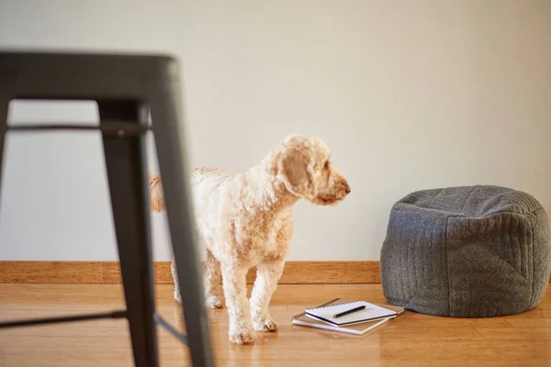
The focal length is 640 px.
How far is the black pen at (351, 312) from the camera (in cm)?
266.2
